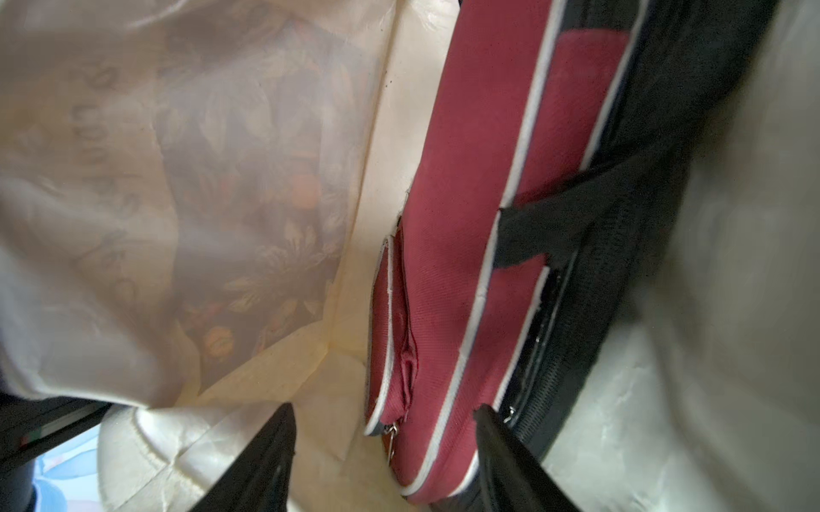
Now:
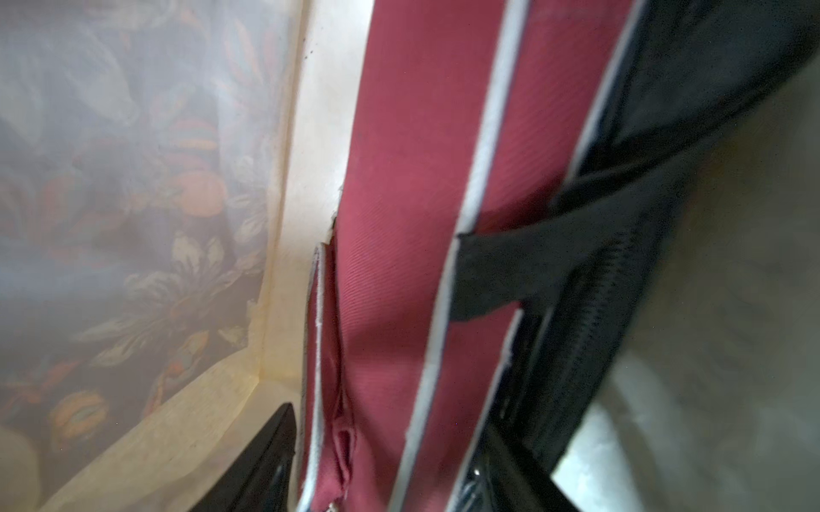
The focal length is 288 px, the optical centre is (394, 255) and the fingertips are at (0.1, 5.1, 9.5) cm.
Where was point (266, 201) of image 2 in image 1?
[347, 199]
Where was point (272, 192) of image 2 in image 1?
[352, 193]
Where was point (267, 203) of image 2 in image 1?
[348, 201]
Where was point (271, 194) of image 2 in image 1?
[351, 195]
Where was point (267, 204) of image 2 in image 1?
[347, 202]
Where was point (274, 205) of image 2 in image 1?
[352, 203]
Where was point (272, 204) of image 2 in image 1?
[351, 202]
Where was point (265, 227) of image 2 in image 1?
[345, 220]
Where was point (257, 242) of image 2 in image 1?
[338, 232]
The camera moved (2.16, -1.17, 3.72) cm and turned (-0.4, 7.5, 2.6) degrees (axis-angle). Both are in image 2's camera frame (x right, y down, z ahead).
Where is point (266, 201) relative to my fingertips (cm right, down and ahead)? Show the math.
Same point in image 1: (347, 199)
Lens distortion: small
With the camera's turn undone = (347, 199) rotated by (0.4, -7.5, -2.6) degrees = (304, 198)
Parallax in x = 304 - 266 = 38 px
Pixels from centre = 304 - 394 = -90 px
Depth = (focal length * move right - pixels from centre * move ahead) / parallax = (288 * 2.16 - (-90) * 3.72) / 38 = (622.08 - (-334.8)) / 38 = 956.88 / 38 = 25.2 cm
Right of the camera: about -11.2 cm
Down from the camera: about -4.5 cm
Offset = (right, down, depth) - fingertips = (-11.2, -4.5, 25.2) - (0.1, 5.1, 9.5) = (-11.3, -9.6, 15.7) cm
Between the fingers? no
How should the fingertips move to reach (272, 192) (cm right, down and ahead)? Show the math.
Same point in image 1: (352, 193)
Lens distortion: small
With the camera's turn undone = (352, 193) rotated by (0.4, -7.5, -2.6) degrees = (309, 192)
Parallax in x = 309 - 272 = 37 px
Pixels from centre = 309 - 394 = -85 px
Depth = (focal length * move right - pixels from centre * move ahead) / parallax = (288 * 2.16 - (-85) * 3.72) / 37 = (622.08 - (-316.2)) / 37 = 938.28 / 37 = 25.4 cm
Right of the camera: about -10.8 cm
Down from the camera: about -5.2 cm
Offset = (right, down, depth) - fingertips = (-10.8, -5.2, 25.4) - (0.1, 5.1, 9.5) = (-10.9, -10.3, 15.9) cm
Between the fingers? no
